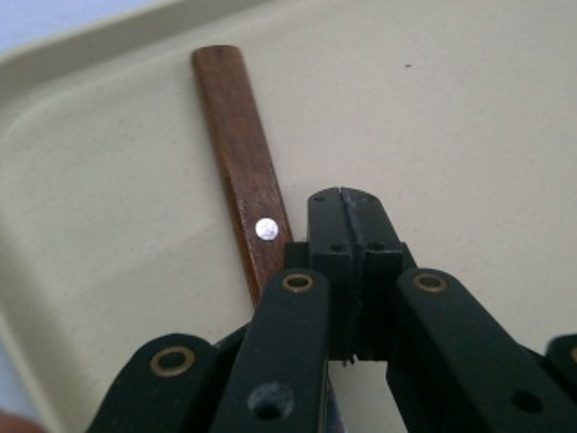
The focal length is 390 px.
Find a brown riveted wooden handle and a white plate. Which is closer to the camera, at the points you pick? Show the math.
Brown riveted wooden handle: at (247, 174), depth ≈ 11.0 cm
White plate: at (489, 112), depth ≈ 14.7 cm
Compare the depths: 11.0 < 14.7
Answer: brown riveted wooden handle
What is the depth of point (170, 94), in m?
0.122
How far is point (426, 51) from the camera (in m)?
0.152
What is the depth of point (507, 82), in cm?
15.4
